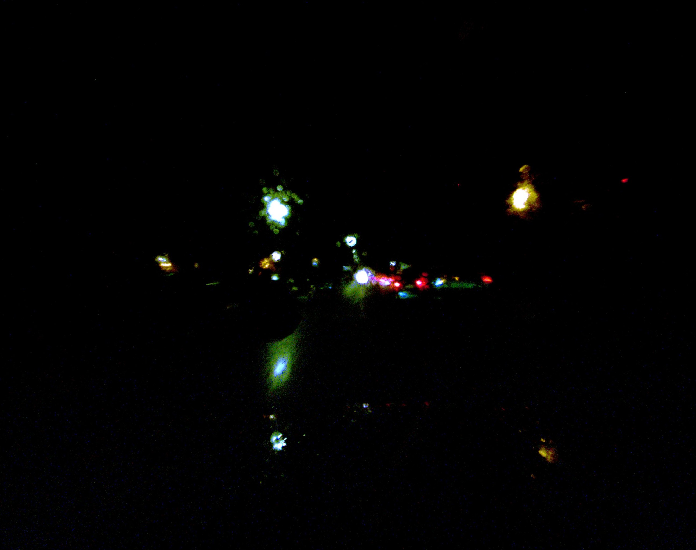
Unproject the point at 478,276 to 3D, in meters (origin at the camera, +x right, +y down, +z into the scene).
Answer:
(11.61, -0.12, 21.90)

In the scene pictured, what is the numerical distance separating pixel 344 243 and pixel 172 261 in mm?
41833

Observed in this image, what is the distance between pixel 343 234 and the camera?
56.6m

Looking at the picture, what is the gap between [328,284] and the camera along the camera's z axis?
80.0 feet

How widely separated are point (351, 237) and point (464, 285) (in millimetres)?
37026

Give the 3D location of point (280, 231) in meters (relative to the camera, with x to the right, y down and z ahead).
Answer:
(-15.92, -10.72, 56.56)

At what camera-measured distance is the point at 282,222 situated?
59.0 m

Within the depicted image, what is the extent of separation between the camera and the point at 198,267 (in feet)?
193

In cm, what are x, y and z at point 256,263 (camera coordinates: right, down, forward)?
(-2182, -345, 5742)

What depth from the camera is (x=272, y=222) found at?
58.5 m

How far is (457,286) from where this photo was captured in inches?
875

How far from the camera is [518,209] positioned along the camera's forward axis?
28588 millimetres

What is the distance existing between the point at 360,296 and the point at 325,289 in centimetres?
659

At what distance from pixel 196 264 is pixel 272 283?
60.3 meters

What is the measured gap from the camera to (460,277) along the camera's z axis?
23.4 meters

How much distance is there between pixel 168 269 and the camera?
2321 inches
